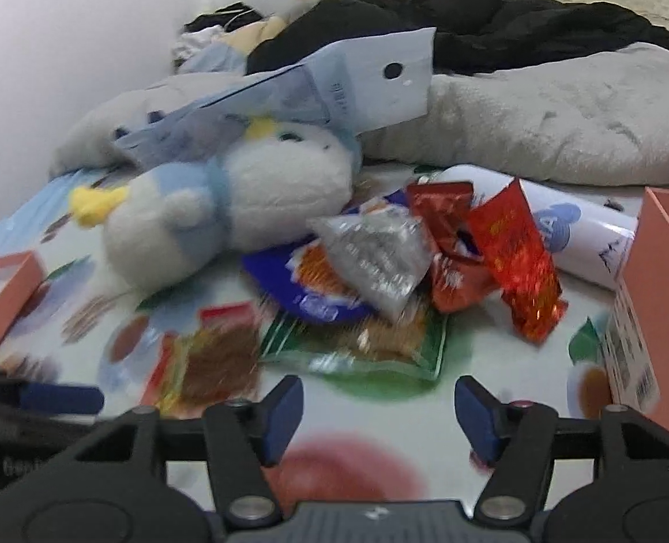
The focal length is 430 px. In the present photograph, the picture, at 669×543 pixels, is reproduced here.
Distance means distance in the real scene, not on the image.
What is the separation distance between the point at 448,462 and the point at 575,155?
34.5cm

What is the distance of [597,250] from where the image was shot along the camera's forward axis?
0.263 meters

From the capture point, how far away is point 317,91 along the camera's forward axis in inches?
13.18

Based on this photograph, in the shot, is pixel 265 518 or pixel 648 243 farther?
pixel 648 243

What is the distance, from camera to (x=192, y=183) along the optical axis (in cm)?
31.9

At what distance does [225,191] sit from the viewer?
12.84 inches

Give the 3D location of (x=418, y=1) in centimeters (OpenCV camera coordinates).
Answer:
(13.4, -47.0, 62.4)

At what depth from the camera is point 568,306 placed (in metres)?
0.277

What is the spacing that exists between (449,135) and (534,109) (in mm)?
104

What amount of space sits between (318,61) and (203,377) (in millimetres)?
249

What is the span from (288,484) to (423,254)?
16.8 cm

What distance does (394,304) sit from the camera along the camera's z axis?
10.58 inches

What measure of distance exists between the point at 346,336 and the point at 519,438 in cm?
19.9

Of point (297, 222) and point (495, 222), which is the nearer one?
point (495, 222)

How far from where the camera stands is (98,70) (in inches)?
46.91

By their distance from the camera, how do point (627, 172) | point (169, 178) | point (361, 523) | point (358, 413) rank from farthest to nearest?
point (627, 172) > point (169, 178) > point (358, 413) > point (361, 523)

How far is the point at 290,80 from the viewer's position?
1.044 feet

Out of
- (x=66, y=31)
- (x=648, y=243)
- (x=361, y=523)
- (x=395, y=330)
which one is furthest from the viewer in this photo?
(x=66, y=31)

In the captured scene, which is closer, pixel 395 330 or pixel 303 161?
pixel 395 330

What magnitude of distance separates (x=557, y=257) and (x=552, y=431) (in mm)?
248

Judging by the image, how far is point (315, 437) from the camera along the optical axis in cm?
22.8

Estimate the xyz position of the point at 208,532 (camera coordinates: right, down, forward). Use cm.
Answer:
(-1.8, 3.6, 5.0)

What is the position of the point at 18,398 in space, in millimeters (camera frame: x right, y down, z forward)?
(-172, 65, 176)
